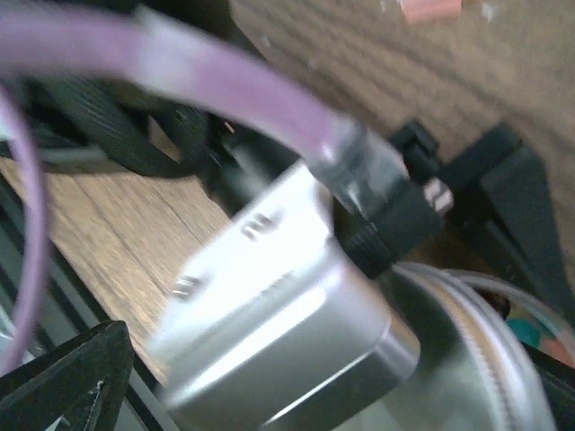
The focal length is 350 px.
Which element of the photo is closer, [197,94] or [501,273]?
[197,94]

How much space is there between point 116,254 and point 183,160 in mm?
137

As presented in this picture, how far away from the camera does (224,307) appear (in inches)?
2.38

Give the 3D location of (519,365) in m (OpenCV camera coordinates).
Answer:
(0.047, 0.030, 0.069)

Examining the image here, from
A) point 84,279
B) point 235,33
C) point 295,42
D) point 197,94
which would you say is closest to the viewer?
point 197,94

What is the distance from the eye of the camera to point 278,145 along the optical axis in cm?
12.4

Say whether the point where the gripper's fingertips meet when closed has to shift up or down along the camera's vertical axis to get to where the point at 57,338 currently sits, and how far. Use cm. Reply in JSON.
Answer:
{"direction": "down", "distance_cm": 4.8}

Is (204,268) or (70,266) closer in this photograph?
(204,268)

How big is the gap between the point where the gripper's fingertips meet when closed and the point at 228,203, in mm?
60

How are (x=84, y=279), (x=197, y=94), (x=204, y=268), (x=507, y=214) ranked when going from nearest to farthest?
1. (x=197, y=94)
2. (x=204, y=268)
3. (x=507, y=214)
4. (x=84, y=279)

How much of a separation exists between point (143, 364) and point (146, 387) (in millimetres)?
14

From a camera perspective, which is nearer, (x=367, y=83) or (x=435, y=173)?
(x=435, y=173)

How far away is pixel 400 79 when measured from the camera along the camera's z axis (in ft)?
0.587

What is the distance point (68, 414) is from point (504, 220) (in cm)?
12.9

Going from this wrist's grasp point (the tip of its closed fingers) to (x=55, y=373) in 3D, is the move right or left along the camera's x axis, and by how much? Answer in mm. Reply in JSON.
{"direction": "left", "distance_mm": 46}

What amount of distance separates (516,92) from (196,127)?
14.7cm

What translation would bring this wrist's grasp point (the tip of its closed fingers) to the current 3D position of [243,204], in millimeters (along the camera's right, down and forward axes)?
(-17, -39, 34)

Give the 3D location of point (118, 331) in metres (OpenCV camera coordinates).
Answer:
(-0.043, 0.030, 0.090)

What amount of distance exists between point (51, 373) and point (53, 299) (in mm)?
205

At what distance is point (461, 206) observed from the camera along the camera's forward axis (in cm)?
13.4

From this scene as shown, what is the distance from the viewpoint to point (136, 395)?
0.209m

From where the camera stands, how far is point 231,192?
131 mm

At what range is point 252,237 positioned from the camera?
0.239 ft

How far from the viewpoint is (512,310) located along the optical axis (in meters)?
0.145

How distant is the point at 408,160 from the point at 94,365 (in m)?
0.103

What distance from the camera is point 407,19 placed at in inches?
7.11

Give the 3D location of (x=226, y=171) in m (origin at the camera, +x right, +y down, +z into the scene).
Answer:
(-0.022, -0.017, 0.130)
